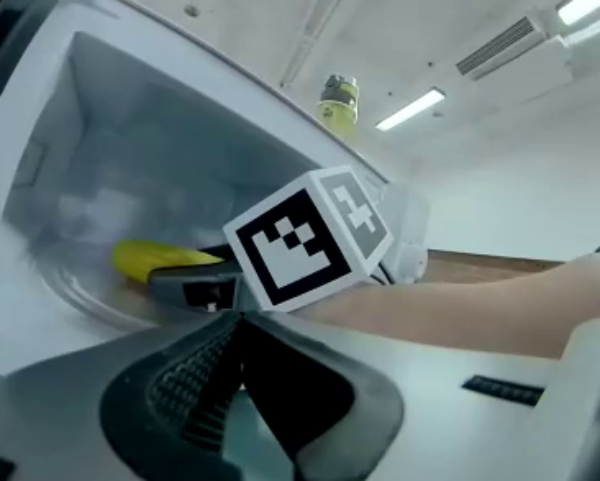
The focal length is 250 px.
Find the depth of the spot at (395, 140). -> 4.32 m
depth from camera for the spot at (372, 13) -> 2.01 m
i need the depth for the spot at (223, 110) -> 0.15 m
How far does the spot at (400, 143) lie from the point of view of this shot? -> 4.40 m
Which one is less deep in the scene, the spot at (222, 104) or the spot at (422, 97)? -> the spot at (222, 104)
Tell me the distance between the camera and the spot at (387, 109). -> 3.59 m
